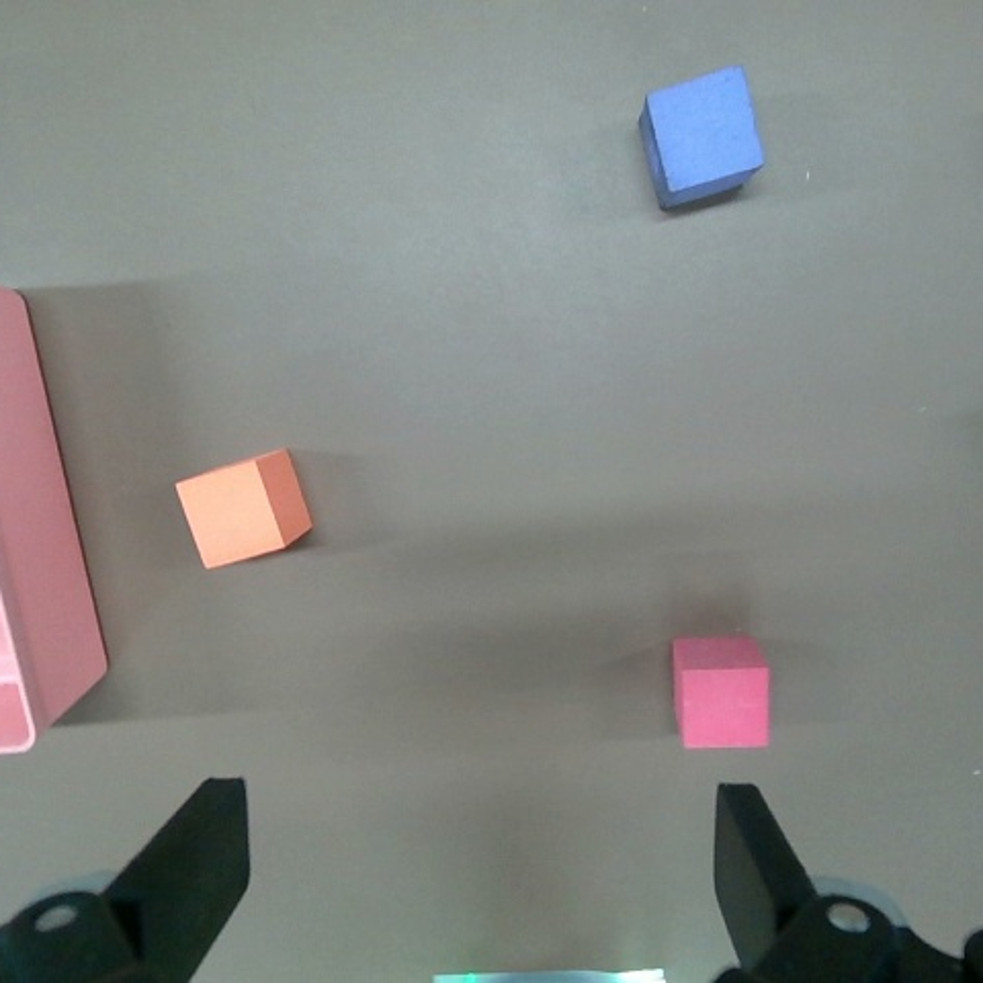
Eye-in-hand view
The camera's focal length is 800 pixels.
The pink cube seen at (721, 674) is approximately 0.063 m in width.
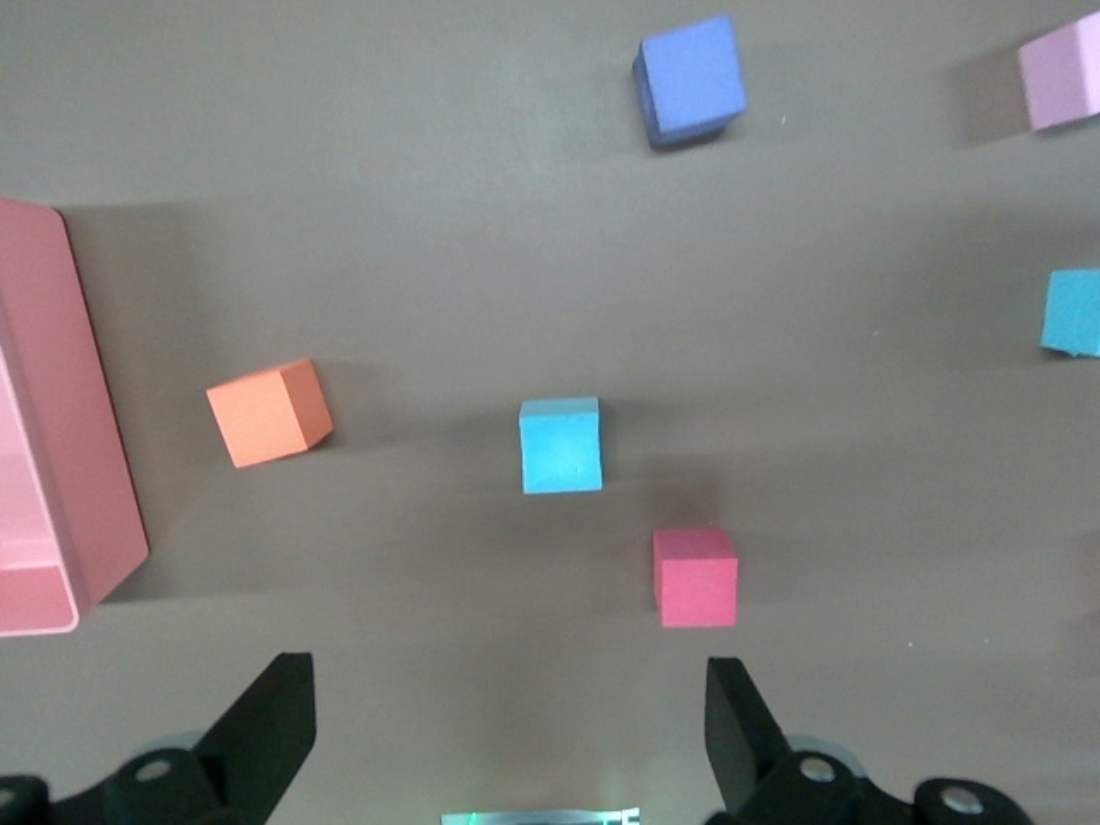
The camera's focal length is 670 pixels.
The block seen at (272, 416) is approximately 0.079 m in width.
